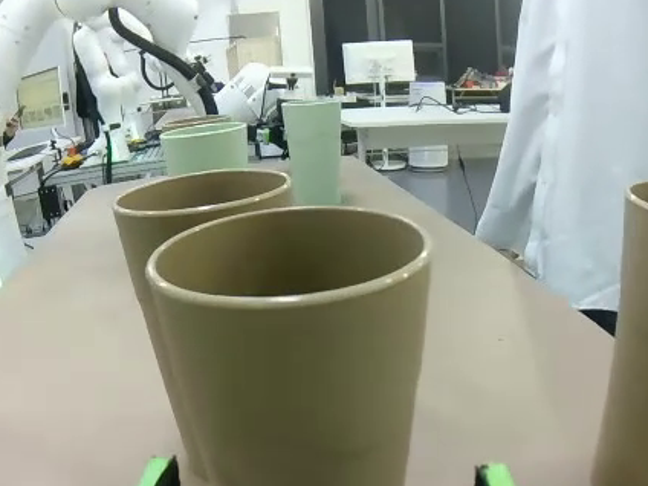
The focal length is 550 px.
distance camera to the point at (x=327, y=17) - 254 inches
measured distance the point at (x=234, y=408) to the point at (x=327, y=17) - 273 inches
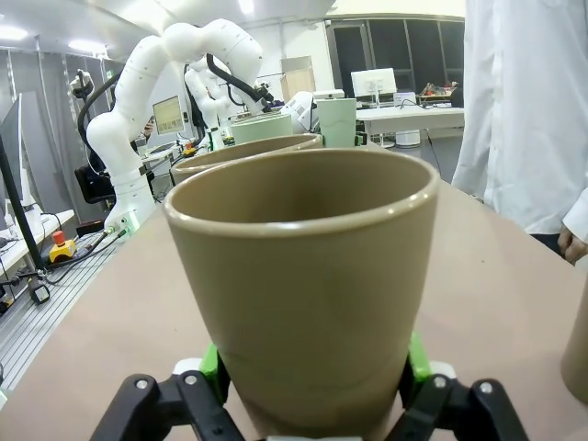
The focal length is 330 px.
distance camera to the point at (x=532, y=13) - 15 inches
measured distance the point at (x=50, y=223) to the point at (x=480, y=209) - 50 inches
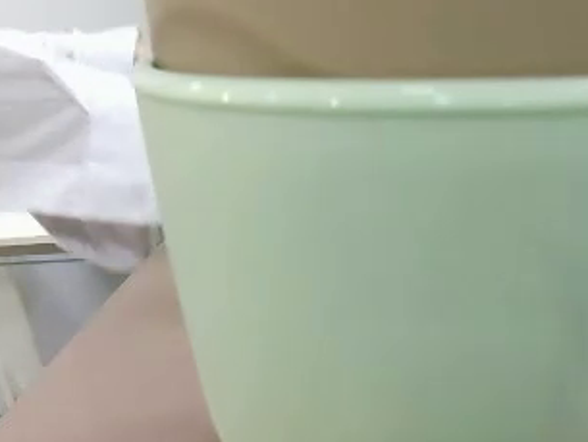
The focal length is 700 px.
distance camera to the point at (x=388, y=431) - 3 inches
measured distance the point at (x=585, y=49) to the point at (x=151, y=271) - 34 inches
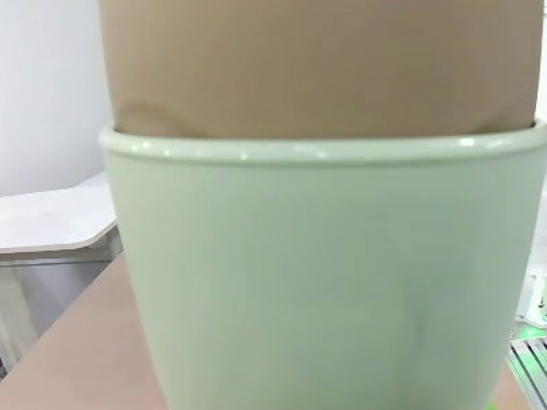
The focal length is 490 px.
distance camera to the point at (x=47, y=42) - 88 inches
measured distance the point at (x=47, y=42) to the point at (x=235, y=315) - 101 inches
